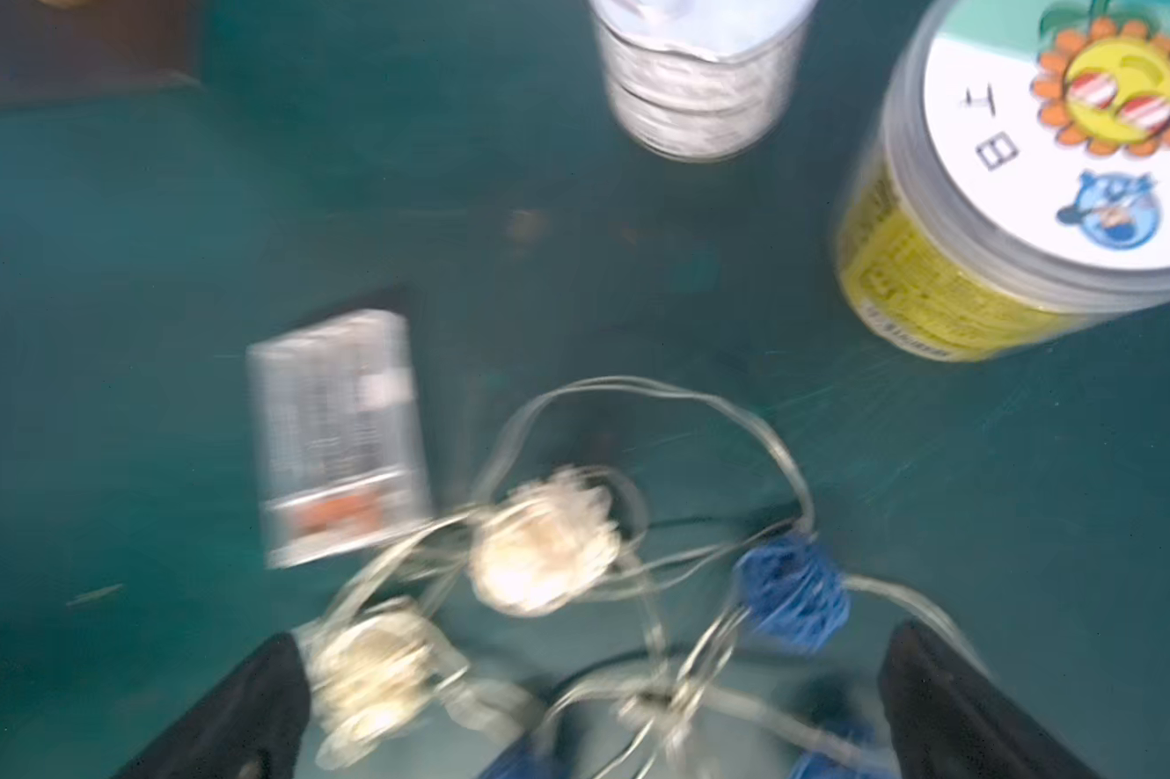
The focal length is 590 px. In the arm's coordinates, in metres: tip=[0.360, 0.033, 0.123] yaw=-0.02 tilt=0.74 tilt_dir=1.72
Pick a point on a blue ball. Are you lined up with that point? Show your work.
Blue ball: at (793, 594)
Where the gripper would land if it went straight down: (630, 593)
Offset right in the picture: about 0.053 m
Offset up in the picture: about 0.001 m
Picture right, in the arm's axes = (cos(yaw), sin(yaw)) = (cos(-0.02), sin(-0.02)) = (1.000, -0.020)
Picture up, in the arm's axes = (-sin(yaw), cos(yaw)) = (0.020, 1.000)
Move = offset right * picture right + offset up * picture up = 0.053 * (1.000, -0.020) + 0.001 * (0.020, 1.000) = (0.053, 0.000) m
New position = tip + move = (0.360, 0.033) + (0.053, 0.000) = (0.413, 0.033) m
Distance to move = sqrt(0.053^2 + 0.000^2) = 0.053 m
Lined up (within 0.02 m)? 0.053 >= 0.02, so no
